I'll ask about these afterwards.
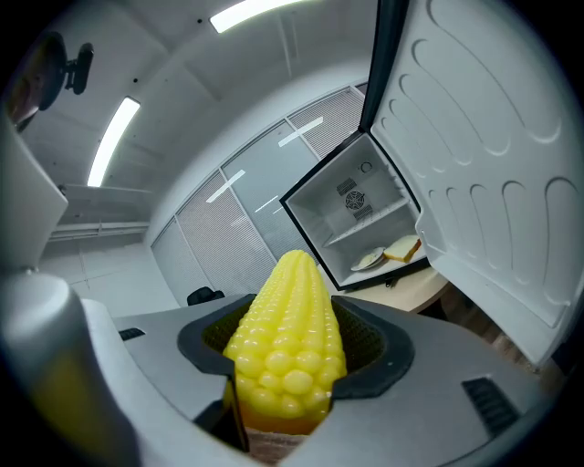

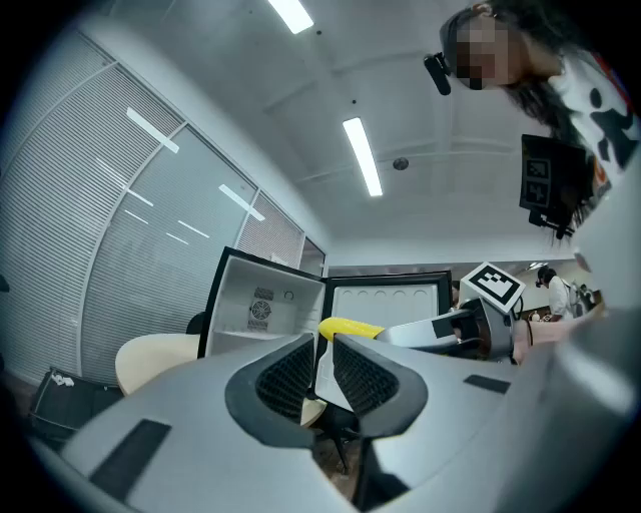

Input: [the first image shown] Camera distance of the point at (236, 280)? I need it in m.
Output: Close to 1.73 meters.
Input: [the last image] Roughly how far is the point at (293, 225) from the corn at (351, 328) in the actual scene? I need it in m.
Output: I get 2.28 meters.
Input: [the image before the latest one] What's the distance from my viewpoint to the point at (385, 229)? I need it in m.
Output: Depth: 0.54 meters.
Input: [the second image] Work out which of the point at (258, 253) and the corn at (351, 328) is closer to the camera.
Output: It looks like the corn at (351, 328) is nearer.
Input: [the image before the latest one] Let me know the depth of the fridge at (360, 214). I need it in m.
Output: I'd say 0.58 meters.
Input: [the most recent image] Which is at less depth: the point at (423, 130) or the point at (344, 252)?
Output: It's the point at (423, 130).
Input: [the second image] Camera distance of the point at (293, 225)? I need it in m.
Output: It's 2.31 meters away.
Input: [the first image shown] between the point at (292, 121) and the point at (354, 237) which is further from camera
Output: Probably the point at (292, 121).
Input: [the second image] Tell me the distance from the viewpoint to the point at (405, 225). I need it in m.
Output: Looks like 2.70 meters.
